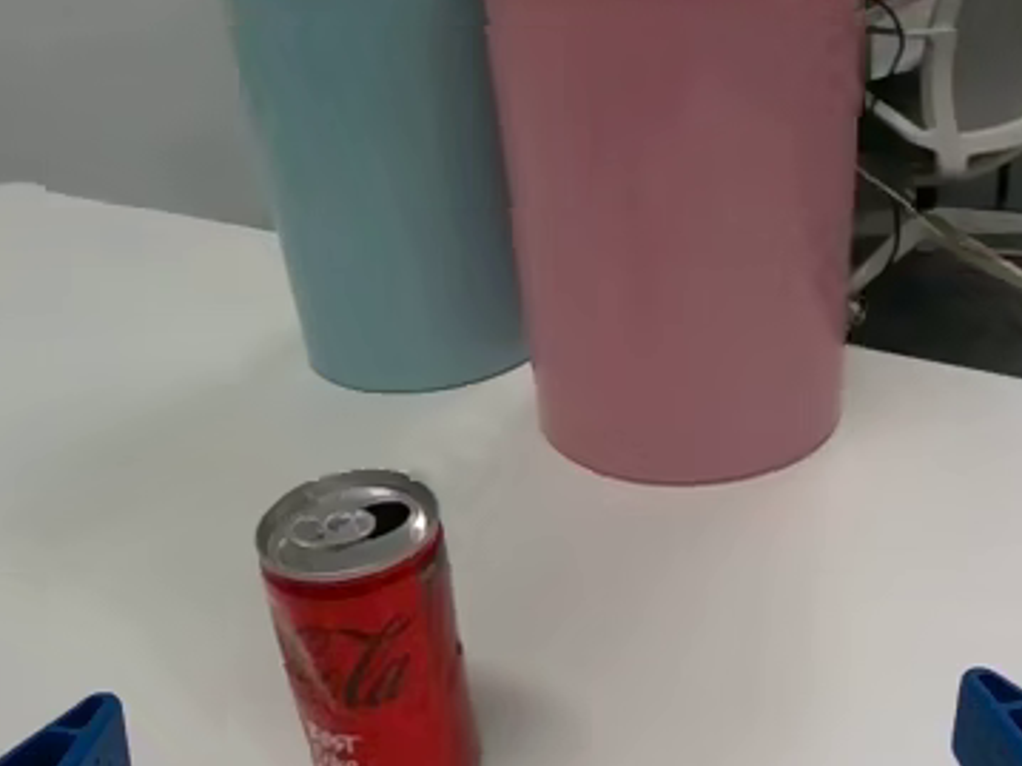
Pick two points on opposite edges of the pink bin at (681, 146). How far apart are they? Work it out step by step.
Real size ≈ 14.4 cm
Opposite edges: (513, 223), (852, 174)
Size in the image = √((852 − 513)² + (223 − 174)²) = 343 px
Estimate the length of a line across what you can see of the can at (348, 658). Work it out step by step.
Real size ≈ 5.1 cm
Opposite edges: (285, 671), (458, 637)
Size in the image = √((458 − 285)² + (671 − 637)²) = 176 px
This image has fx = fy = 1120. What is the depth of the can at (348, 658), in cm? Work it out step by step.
Distance = focal length × real size ÷ size in the image = 1120 × 5.1 ÷ 176 = 32.5 cm
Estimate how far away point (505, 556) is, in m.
0.467
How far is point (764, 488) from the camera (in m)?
0.494
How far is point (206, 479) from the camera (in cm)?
54.5
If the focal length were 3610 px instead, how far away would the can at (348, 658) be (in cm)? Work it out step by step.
Distance = focal length × real size ÷ size in the image = 3610 × 5.1 ÷ 176 = 104.6 cm
